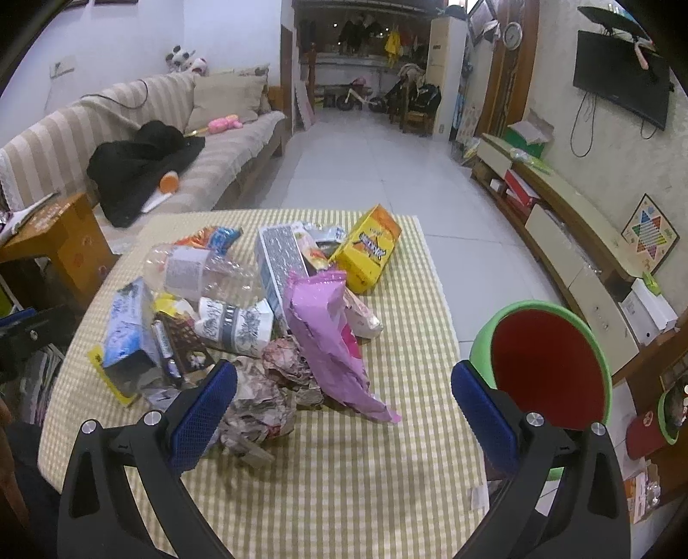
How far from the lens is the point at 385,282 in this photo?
349 mm

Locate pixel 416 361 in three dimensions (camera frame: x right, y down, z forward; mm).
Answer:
(76, 77, 271)

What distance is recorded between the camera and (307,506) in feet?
0.540

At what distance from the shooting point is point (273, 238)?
10.30 inches

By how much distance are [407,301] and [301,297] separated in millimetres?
196

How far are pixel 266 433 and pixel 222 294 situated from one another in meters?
0.172

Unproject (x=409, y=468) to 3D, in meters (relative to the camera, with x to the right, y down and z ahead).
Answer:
(0.058, 0.160, 0.192)

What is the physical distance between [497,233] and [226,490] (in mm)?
1581

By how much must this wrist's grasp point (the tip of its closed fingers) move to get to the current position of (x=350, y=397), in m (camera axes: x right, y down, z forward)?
(0.003, 0.046, 0.062)

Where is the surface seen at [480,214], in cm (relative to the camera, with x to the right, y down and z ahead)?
(83.5, -46.2, 143.3)

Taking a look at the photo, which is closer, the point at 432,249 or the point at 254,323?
the point at 254,323

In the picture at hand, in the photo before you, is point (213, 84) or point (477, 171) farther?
point (477, 171)

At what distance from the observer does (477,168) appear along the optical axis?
5.650 ft

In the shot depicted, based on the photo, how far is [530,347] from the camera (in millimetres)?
339

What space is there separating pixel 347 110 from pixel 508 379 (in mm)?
4525

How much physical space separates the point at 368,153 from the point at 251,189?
1.076 meters

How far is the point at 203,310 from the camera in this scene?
0.241 metres

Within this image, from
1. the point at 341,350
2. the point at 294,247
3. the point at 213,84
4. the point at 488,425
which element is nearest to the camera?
the point at 488,425

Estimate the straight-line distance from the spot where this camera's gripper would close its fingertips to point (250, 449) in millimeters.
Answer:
120

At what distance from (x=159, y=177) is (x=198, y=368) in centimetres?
69.3

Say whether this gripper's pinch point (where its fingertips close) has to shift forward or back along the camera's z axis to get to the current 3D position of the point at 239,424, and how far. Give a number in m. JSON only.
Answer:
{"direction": "forward", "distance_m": 0.042}

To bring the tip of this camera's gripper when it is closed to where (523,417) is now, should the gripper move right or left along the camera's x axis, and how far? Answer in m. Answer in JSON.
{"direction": "right", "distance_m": 0.055}

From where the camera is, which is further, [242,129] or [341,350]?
[242,129]

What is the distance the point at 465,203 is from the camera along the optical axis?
59.44 inches

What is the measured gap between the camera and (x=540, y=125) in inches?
49.97

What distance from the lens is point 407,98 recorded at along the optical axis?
236.3cm

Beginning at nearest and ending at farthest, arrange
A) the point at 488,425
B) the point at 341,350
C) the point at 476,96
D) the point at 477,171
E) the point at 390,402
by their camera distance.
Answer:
the point at 488,425 → the point at 341,350 → the point at 390,402 → the point at 477,171 → the point at 476,96
